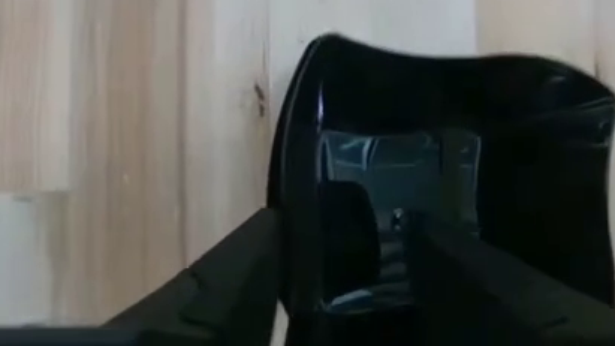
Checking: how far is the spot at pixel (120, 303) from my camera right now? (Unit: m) Looks like 0.150 m.
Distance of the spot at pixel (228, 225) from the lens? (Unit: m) The spot at pixel (228, 225) sits about 0.154 m away.
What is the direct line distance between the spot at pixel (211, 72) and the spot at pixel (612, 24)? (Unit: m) About 0.143 m, straight-line.
